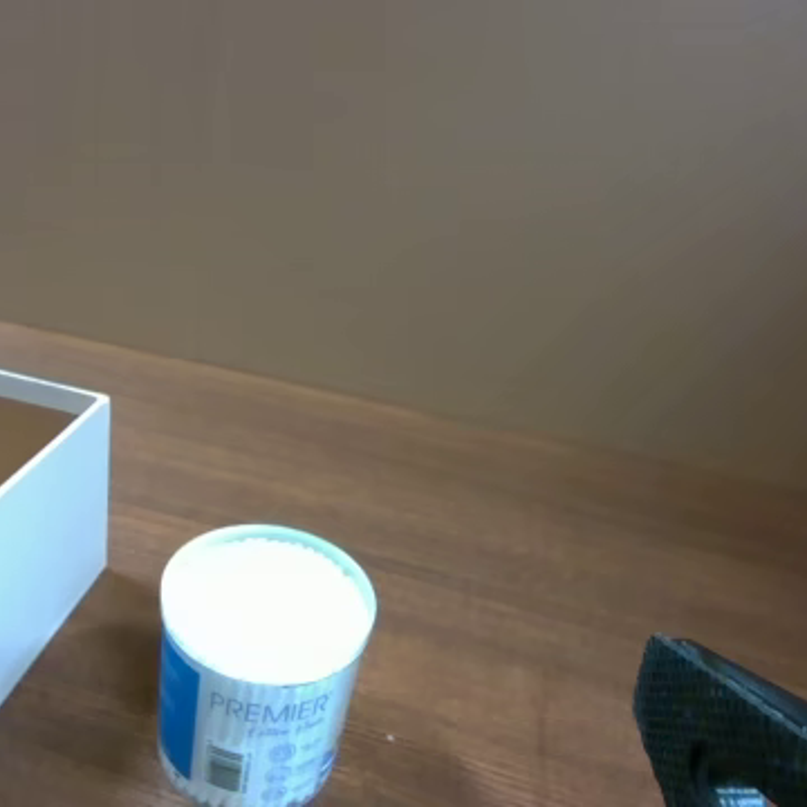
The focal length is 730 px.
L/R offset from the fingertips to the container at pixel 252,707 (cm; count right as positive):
-1.9
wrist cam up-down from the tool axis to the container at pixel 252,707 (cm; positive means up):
-12.3
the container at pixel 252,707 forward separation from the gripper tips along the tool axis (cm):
10.7
